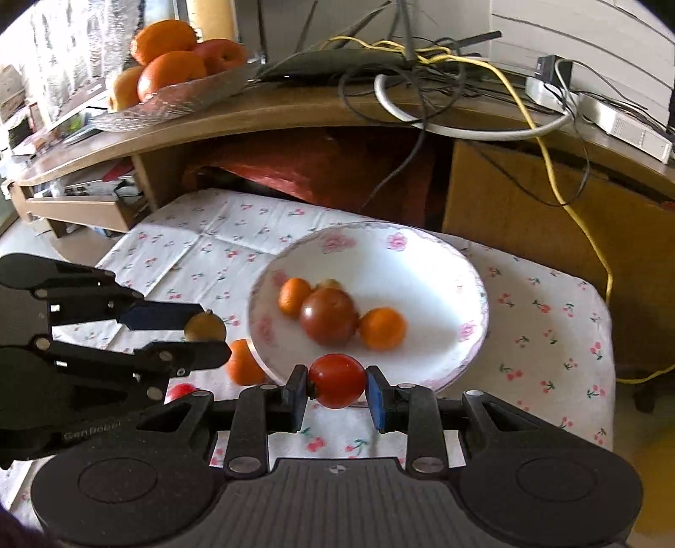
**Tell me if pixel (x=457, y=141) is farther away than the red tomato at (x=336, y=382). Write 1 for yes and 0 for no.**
1

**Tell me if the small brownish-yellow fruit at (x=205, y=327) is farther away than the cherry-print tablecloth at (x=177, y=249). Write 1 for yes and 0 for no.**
0

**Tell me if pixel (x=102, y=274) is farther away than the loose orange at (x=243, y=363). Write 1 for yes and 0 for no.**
0

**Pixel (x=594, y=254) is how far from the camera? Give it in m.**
0.238 m

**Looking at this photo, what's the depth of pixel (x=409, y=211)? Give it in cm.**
40.5 cm

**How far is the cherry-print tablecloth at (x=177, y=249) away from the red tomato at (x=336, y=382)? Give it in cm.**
29.5 cm

